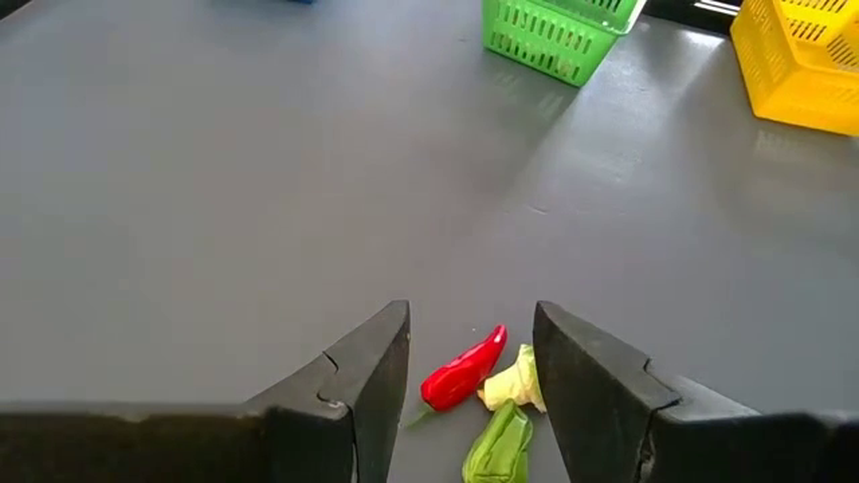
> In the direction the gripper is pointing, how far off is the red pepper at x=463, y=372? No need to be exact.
about 6 cm
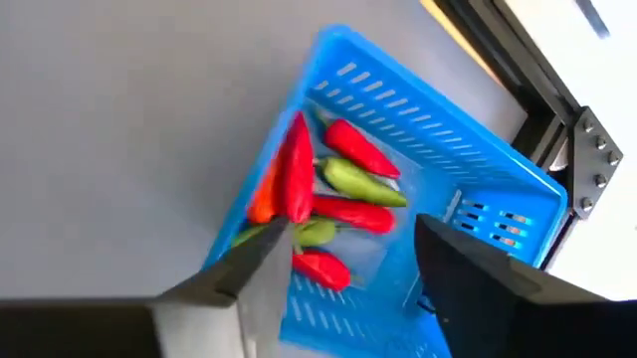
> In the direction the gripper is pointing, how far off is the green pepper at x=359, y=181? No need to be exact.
about 6 cm
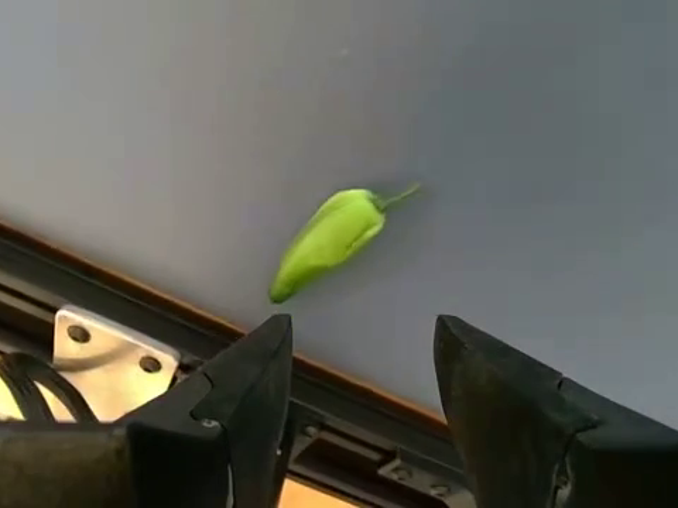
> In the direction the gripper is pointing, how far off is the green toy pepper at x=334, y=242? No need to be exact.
about 4 cm
